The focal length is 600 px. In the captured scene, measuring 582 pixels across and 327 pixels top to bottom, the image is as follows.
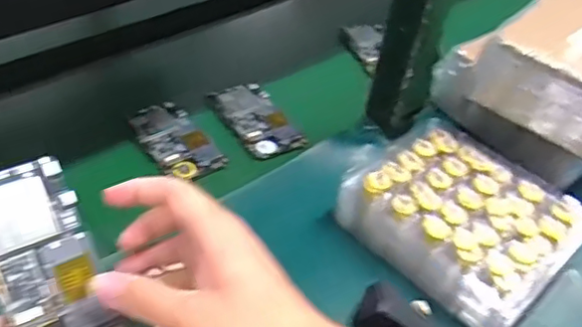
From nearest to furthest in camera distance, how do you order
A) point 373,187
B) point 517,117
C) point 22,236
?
point 22,236
point 373,187
point 517,117

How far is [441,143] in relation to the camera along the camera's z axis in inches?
22.89

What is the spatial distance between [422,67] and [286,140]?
0.160 meters

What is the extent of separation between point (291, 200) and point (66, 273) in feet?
0.769

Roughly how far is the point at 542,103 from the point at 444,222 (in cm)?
15.3

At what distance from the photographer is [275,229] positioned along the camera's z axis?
1.740ft

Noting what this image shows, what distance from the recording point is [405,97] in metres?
0.609

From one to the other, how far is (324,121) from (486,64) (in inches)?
14.76

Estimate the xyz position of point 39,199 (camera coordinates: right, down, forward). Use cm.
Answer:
(-15.8, 2.3, 36.3)

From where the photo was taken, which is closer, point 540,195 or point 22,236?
point 22,236

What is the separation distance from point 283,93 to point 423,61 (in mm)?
376

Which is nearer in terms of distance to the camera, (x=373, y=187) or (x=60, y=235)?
(x=60, y=235)

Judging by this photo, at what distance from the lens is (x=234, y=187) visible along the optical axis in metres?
0.530

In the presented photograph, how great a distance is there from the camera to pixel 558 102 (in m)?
0.542

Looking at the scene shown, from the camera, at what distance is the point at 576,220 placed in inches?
20.97

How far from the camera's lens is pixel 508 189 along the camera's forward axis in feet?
1.770

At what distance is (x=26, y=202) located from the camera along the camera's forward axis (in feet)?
1.173

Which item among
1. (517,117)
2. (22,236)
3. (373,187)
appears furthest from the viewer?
(517,117)

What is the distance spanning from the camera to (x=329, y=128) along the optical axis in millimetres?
936

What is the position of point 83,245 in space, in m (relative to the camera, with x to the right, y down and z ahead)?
(-0.131, 0.051, 0.366)

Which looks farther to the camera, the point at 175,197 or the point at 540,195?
the point at 540,195

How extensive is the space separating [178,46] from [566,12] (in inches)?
23.62

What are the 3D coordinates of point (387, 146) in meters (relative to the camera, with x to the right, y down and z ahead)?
(0.100, -0.018, 0.637)
